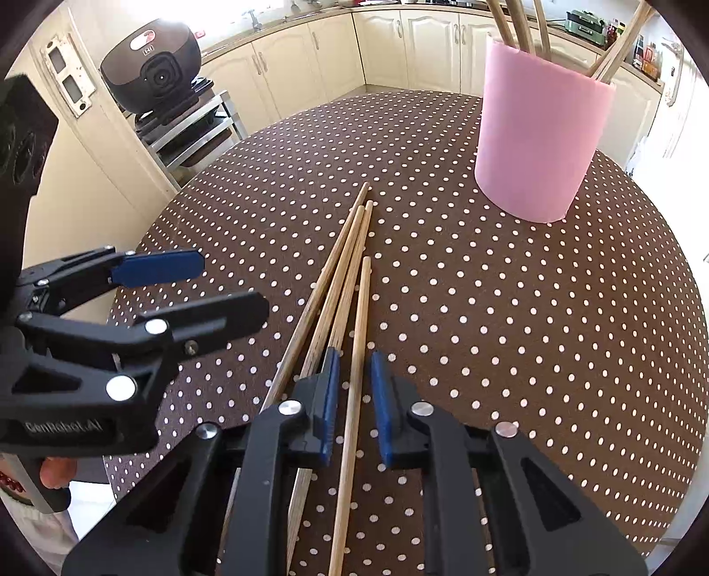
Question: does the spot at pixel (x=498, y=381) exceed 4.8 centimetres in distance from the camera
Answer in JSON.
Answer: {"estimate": true}

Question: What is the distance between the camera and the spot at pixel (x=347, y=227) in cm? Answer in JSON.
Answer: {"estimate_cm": 16.3}

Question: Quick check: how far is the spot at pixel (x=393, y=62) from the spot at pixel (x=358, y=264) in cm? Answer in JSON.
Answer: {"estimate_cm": 204.7}

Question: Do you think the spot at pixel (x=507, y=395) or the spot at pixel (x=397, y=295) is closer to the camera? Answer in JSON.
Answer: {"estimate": "spot at pixel (x=507, y=395)"}

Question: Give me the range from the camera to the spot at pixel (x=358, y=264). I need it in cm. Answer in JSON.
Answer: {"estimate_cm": 15.1}

